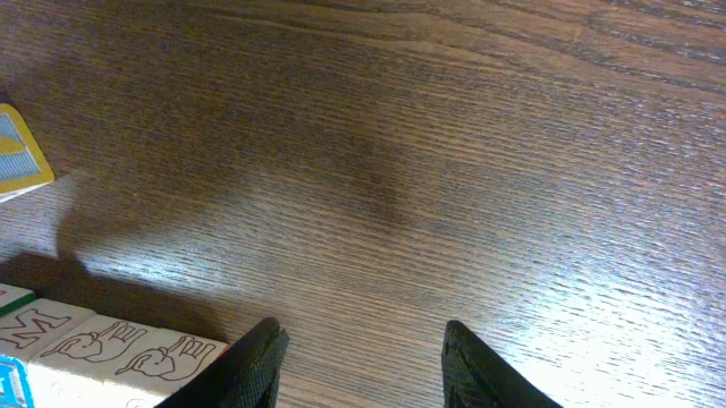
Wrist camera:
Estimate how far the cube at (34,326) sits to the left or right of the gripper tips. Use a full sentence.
The left/right gap between the gripper fingers and the cube at (34,326) measures 12.8 cm left.
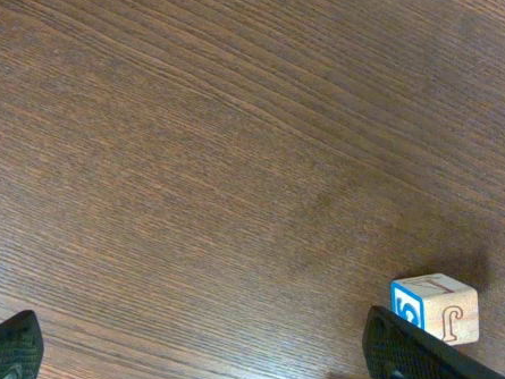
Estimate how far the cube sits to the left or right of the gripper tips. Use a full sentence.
The left/right gap between the gripper fingers and the cube measures 12.1 cm right.
